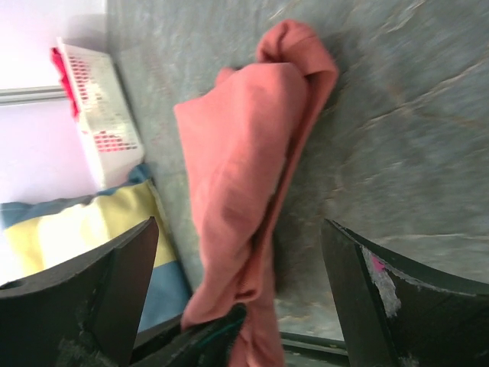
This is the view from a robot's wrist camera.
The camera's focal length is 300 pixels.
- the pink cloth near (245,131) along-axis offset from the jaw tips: 5.5 cm.
